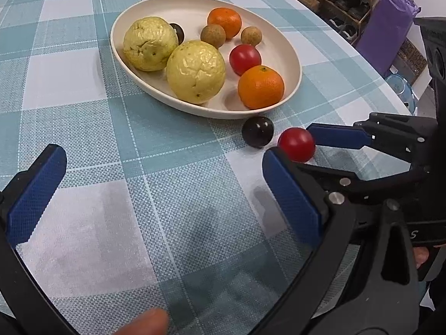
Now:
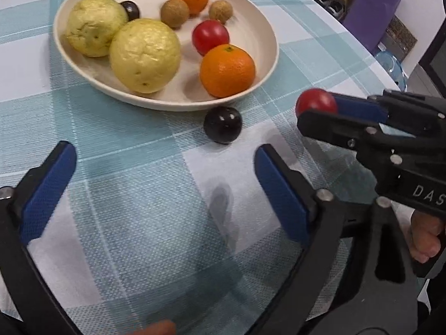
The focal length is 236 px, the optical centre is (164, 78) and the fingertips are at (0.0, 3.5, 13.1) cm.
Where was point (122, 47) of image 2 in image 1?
[181, 63]
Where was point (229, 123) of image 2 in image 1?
[264, 129]
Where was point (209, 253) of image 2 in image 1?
[250, 238]
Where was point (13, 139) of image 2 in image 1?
[71, 139]
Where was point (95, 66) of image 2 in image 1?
[148, 78]
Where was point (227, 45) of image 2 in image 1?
[261, 66]
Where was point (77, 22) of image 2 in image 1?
[138, 39]
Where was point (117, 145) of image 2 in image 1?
[171, 146]
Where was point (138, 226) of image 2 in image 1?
[190, 214]
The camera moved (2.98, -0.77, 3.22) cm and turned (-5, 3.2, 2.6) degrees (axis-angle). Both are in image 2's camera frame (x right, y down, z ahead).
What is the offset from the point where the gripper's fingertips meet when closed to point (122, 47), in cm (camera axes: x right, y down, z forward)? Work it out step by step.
Match in image 1: (181, 63)
Lens distortion: small
Without the rotation = (181, 63) rotated by (5, -3.2, -2.6) degrees = (167, 42)
Parallax in x = 167 - 122 = 45 px
Pixels from centre = 167 - 164 = 3 px
Depth = (focal length * move right - pixels from centre * move ahead) / parallax = (236 * 2.98 - 3 * 3.22) / 45 = (703.28 - 9.66) / 45 = 693.62 / 45 = 15.4 cm
Right of the camera = (x - centre x) * depth / focal length = (122 - 164) * 15.4 / 236 = -2.7 cm
Down from the camera = (y - centre y) * depth / focal length = (47 - 78) * 15.4 / 236 = -2.0 cm
Offset = (right, down, depth) - fingertips = (-2.7, -2.0, 15.4) - (0.0, 3.5, 13.1) = (-2.7, -5.5, 2.3) cm
Between the fingers? no
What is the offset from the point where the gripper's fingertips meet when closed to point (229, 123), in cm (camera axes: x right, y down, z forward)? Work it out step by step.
Match in image 1: (264, 129)
Lens distortion: too large to triangulate
Depth by eye ~ 15.4 cm
Right of the camera ~ 4.4 cm
Down from the camera ~ 3.1 cm
Offset = (right, down, depth) - fingertips = (4.4, 3.1, 15.4) - (0.0, 3.5, 13.1) = (4.4, -0.4, 2.3) cm
Between the fingers? no
